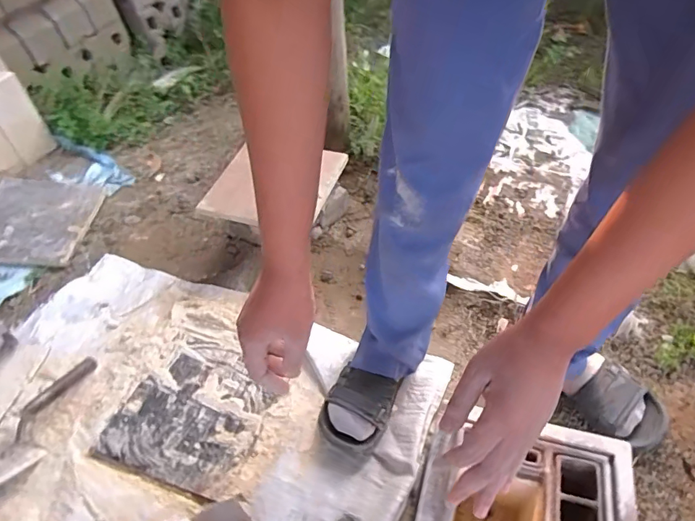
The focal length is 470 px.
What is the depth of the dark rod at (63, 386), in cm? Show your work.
Opposite edges: (21, 415), (96, 360)
True span ≈ 16.4 cm
Span in pixels = √((96 - 21)² + (415 - 360)²) = 93 px
Depth = focal length × true span / span in pixels = 470 × 16.4 / 93 = 82.9 cm
